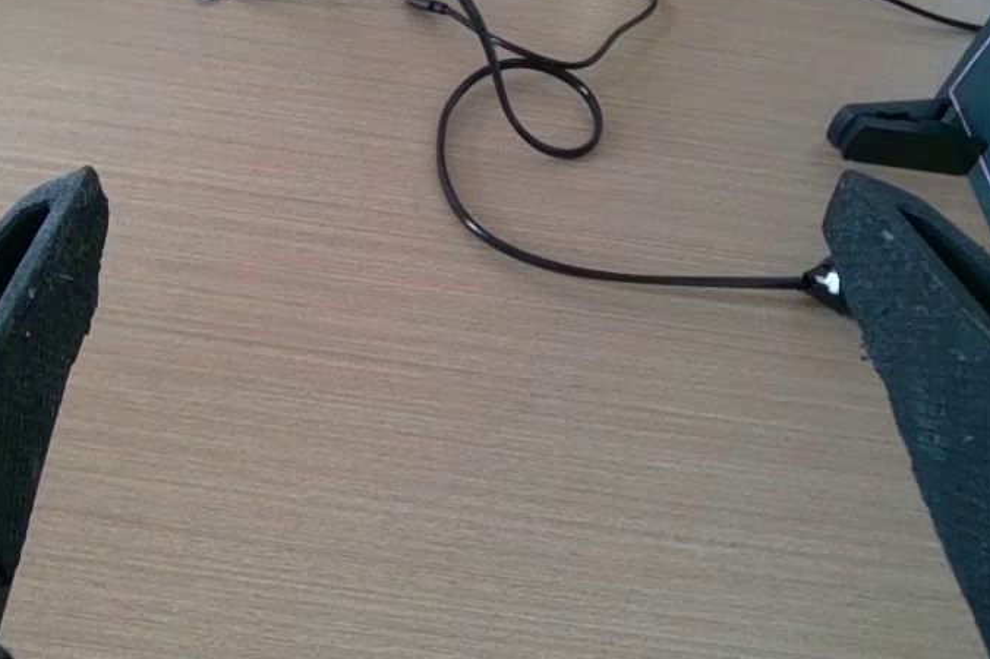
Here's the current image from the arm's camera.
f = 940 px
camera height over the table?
~27.6 centimeters.
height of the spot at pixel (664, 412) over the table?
~0.0 centimeters.
